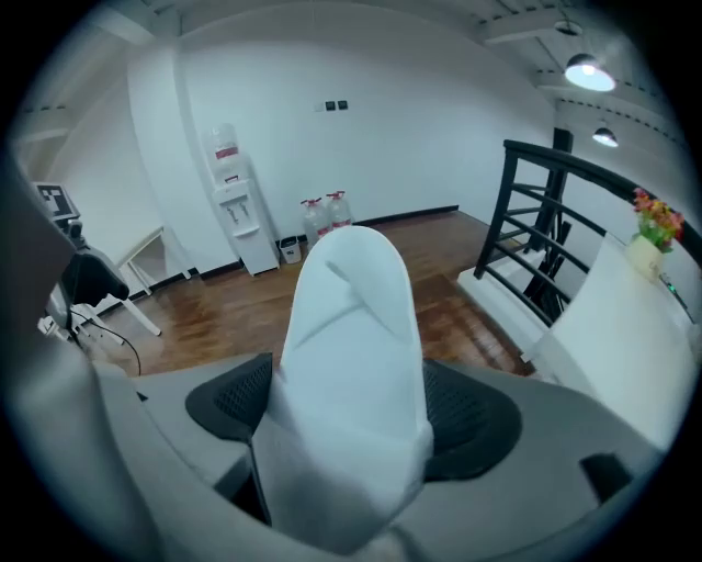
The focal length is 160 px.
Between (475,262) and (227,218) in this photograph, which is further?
(475,262)

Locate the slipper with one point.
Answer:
(351,319)

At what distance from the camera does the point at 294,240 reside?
5.413 feet

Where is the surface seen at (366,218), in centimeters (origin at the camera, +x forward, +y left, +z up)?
(209.2, -22.2, 77.2)

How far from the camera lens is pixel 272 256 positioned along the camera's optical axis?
1568 mm

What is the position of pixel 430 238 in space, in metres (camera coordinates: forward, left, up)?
(1.807, -0.944, 0.461)

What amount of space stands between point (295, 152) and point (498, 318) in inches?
89.45

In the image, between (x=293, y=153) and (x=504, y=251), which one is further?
(x=293, y=153)

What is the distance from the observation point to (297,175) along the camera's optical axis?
155.0cm

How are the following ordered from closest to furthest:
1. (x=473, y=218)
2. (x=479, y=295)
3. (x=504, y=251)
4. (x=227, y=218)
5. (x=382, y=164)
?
(x=504, y=251), (x=479, y=295), (x=227, y=218), (x=382, y=164), (x=473, y=218)

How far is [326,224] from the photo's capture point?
167.2 cm

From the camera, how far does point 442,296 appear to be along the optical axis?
114.4cm

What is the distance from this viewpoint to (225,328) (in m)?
1.08

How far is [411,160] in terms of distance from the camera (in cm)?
176.3

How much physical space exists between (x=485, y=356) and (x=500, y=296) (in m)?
0.46

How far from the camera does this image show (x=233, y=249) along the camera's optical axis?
5.152ft

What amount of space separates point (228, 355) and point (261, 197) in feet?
5.02

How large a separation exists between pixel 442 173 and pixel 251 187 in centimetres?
240.2
